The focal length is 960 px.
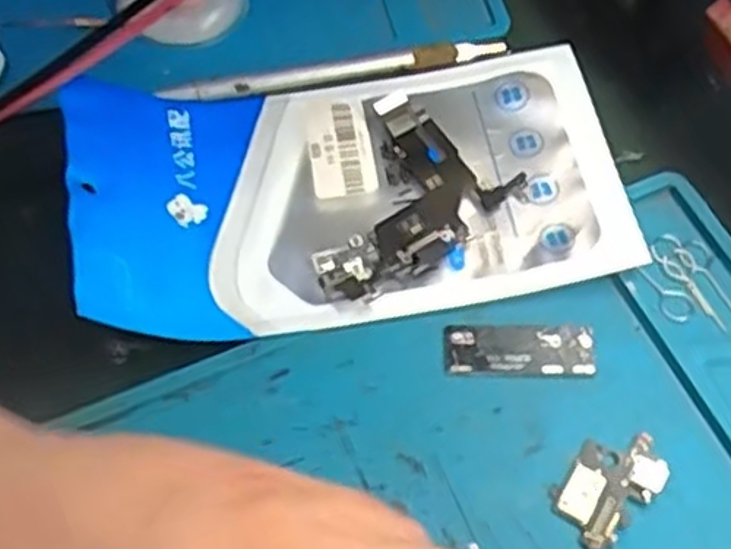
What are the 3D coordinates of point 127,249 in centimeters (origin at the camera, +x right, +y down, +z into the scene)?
(-6.8, -0.7, 27.5)

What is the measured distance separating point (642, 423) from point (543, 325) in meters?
0.041

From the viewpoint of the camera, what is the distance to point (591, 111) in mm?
317

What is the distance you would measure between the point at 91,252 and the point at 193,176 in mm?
51

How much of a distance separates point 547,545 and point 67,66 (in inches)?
7.47

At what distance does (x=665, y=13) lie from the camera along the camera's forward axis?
30.1cm

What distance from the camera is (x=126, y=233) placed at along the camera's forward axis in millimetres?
278

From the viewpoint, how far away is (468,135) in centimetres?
31.2

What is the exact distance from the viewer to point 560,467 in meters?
0.262

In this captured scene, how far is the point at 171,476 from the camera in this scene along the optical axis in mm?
188

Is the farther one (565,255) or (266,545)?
(565,255)

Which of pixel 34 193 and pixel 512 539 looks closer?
pixel 512 539

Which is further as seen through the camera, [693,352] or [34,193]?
[34,193]

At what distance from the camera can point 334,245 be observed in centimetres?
29.4

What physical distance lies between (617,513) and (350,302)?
96 mm

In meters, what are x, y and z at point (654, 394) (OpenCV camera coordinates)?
(0.082, 0.034, 0.271)

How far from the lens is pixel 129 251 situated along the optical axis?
10.82 inches

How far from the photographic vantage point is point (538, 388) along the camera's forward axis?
0.899 feet

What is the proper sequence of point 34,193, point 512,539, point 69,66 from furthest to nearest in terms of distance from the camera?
point 34,193, point 69,66, point 512,539

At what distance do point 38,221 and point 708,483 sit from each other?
0.220 m

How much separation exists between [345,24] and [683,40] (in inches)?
4.60

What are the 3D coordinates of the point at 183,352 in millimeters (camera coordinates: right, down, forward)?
(-52, 22, 275)

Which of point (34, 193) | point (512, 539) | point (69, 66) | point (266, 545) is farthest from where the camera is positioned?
point (34, 193)
